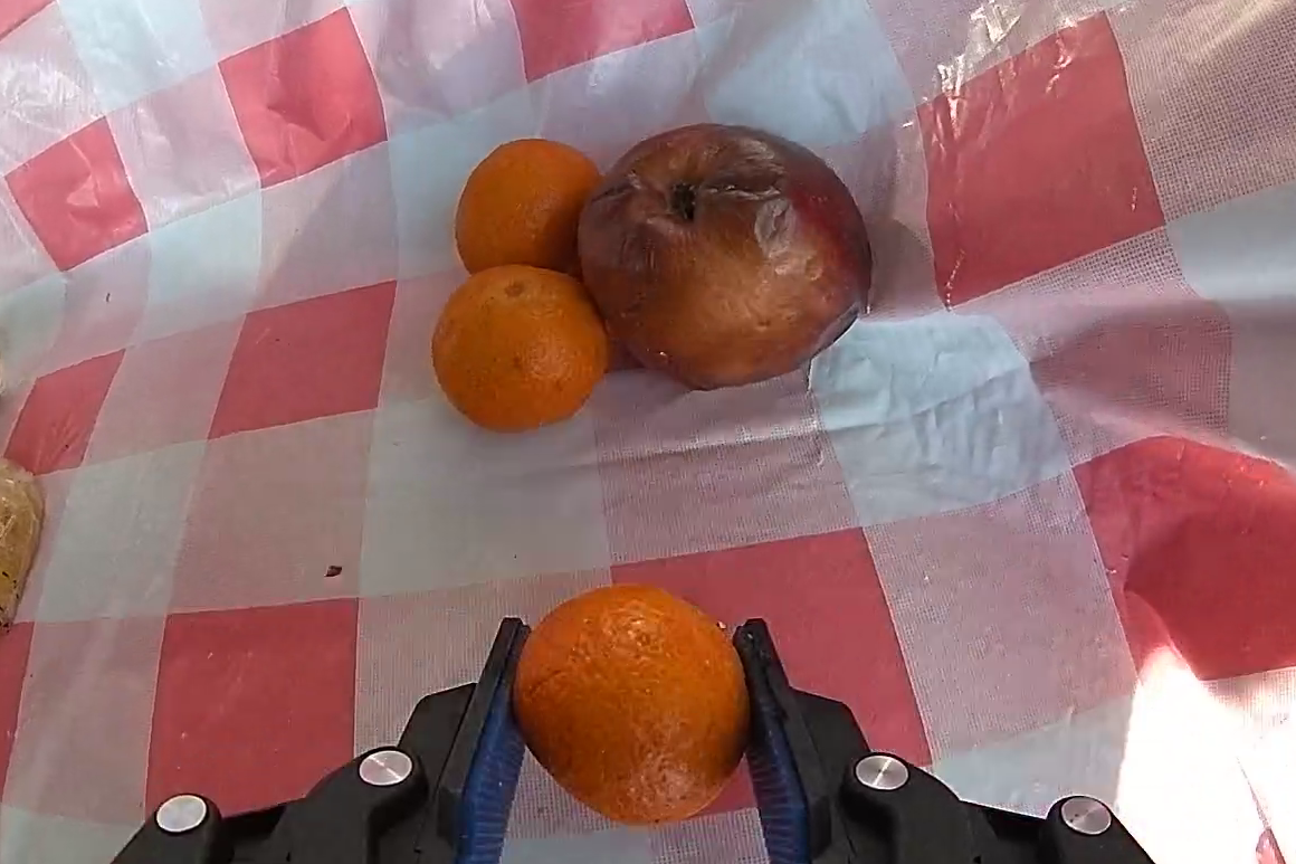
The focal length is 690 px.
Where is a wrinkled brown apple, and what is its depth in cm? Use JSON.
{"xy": [724, 253], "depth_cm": 13.1}
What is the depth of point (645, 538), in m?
0.151
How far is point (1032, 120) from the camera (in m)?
0.110
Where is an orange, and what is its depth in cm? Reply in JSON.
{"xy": [635, 703], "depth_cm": 9.1}
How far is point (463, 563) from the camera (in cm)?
14.9
